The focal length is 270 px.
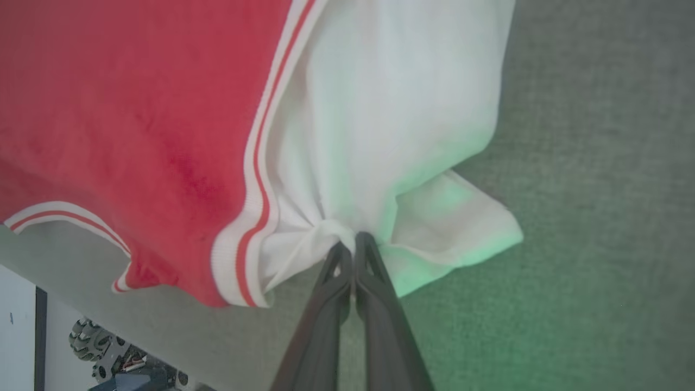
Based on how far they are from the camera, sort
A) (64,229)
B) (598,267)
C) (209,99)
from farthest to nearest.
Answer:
1. (64,229)
2. (209,99)
3. (598,267)

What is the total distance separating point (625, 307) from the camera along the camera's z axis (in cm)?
8.6

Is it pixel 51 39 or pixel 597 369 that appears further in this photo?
pixel 51 39

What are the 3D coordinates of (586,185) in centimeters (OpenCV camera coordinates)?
(8.1, -0.3, 8.9)

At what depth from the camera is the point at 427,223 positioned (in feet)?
0.319

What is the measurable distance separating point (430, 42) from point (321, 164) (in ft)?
0.187

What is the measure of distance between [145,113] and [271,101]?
3.13 inches

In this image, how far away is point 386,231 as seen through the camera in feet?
0.316

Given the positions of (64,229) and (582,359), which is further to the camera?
(64,229)

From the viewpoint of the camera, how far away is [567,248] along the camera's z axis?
9.1 cm

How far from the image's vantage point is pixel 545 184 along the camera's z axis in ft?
0.304

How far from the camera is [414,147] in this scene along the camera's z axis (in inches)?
3.64

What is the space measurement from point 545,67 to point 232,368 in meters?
0.205

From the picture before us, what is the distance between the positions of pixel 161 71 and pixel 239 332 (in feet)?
0.471

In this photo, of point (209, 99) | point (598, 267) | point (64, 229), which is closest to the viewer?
point (598, 267)

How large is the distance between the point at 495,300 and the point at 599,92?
0.080 m

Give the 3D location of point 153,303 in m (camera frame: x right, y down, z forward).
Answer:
(-0.125, 0.071, 0.171)

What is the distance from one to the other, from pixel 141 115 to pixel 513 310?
0.637 feet

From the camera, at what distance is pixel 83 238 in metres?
0.183

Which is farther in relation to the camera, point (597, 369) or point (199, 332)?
point (199, 332)

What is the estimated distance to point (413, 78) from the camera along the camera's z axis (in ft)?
0.299

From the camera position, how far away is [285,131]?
0.109 metres

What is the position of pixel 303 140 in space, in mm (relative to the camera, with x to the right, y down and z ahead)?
(-17, -21, 107)
